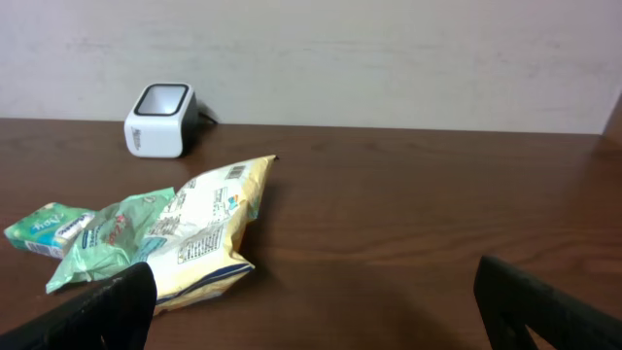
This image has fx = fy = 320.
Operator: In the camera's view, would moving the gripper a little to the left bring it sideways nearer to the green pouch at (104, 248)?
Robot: yes
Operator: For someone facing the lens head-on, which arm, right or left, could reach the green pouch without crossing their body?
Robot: right
